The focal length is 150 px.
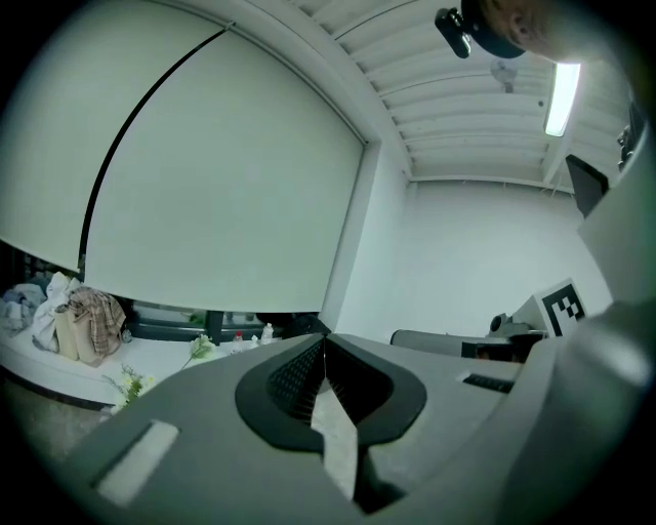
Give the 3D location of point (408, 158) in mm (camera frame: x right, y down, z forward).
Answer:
(1149, -1428, 1802)

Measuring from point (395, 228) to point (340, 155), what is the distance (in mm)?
1141

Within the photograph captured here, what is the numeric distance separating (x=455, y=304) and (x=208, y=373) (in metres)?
2.261

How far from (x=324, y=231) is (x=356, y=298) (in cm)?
72.3

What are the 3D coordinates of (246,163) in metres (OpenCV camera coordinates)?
(-0.484, -0.583, 0.787)

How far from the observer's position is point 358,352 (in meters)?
0.079

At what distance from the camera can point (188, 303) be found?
0.682 m

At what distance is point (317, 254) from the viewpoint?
130.9 centimetres

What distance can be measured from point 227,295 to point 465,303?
7.846 feet

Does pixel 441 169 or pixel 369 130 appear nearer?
pixel 369 130

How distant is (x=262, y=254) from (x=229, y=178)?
50.9 cm

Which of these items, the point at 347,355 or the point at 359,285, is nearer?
the point at 347,355

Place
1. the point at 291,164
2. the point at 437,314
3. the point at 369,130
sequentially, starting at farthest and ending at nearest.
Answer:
the point at 437,314 > the point at 369,130 > the point at 291,164

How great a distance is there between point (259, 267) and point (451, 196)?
2.544 meters

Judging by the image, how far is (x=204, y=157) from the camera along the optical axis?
618 millimetres

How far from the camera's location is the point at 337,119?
119.3cm

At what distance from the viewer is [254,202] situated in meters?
0.877

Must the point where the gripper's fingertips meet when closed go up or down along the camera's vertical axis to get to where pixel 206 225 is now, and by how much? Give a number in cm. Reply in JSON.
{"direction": "up", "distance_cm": 24.3}

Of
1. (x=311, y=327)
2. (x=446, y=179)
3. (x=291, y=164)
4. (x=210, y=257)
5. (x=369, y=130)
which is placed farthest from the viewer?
(x=446, y=179)

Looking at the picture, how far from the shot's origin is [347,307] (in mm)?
1412

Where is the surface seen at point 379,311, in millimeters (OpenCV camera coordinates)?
(707, 687, 1950)

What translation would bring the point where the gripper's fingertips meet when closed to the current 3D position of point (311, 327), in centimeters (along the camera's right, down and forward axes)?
(-12.9, 47.1, 102.5)

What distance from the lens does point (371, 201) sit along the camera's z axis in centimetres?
143.1

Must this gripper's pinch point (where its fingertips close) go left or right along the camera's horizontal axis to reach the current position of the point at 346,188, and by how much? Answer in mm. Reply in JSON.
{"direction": "right", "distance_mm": 191}

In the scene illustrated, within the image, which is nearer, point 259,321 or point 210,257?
point 210,257

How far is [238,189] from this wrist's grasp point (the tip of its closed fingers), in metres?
0.981

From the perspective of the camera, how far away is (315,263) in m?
1.307
